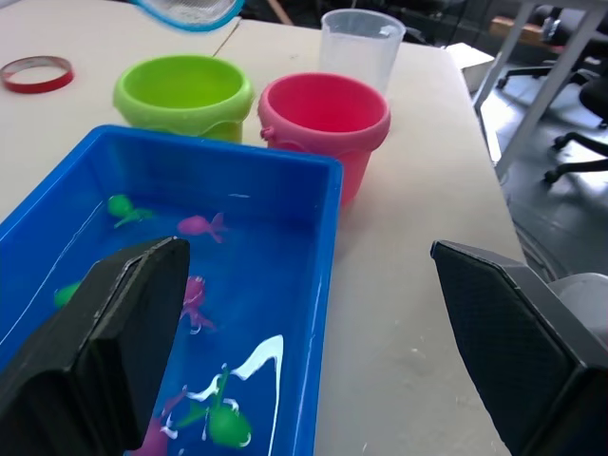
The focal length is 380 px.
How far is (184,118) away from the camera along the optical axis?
29.2cm

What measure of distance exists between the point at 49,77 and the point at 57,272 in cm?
39.1

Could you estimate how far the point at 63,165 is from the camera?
25.8 cm

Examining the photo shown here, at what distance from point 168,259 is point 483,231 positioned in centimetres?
34.7

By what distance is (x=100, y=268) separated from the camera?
6.9 centimetres

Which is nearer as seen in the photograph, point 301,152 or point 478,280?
point 478,280

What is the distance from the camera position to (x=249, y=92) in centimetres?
32.4

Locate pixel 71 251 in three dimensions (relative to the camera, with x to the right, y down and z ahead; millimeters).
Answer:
(-165, 16, 268)

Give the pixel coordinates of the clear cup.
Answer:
(358, 46)

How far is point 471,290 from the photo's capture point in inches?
3.16

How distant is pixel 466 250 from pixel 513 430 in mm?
37

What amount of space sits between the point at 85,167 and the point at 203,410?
193 millimetres

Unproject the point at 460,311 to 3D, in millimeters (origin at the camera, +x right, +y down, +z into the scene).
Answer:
(37, 19, 86)

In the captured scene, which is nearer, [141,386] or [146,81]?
[141,386]

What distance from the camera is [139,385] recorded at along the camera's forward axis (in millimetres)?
64

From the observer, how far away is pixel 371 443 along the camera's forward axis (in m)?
0.217

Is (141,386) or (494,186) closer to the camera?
(141,386)

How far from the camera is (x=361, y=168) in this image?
31.8 cm
